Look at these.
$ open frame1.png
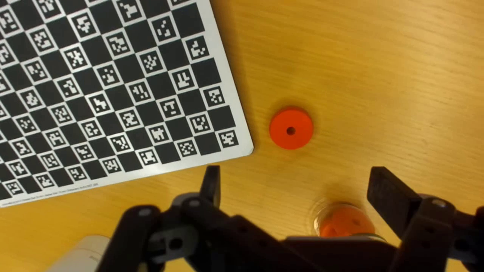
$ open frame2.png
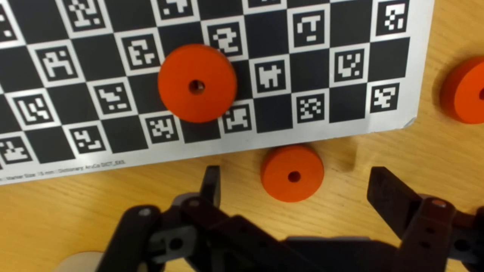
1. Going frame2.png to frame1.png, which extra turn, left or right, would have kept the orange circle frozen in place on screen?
Right
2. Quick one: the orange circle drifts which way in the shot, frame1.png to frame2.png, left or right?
Left
